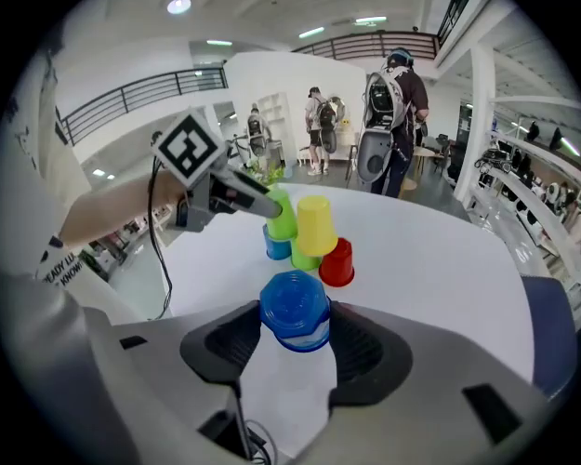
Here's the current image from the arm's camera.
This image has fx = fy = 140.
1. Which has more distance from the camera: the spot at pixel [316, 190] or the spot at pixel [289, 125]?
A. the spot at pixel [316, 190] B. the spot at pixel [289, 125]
B. the spot at pixel [289, 125]
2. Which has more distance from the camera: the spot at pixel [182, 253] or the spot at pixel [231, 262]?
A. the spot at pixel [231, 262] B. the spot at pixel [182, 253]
B. the spot at pixel [182, 253]
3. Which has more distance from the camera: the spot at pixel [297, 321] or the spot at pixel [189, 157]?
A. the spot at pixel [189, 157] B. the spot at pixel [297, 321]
A. the spot at pixel [189, 157]
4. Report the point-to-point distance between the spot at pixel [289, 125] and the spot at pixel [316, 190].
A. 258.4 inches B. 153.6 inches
B. 153.6 inches
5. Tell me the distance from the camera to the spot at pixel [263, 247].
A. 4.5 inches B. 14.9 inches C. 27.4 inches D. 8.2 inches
B. 14.9 inches
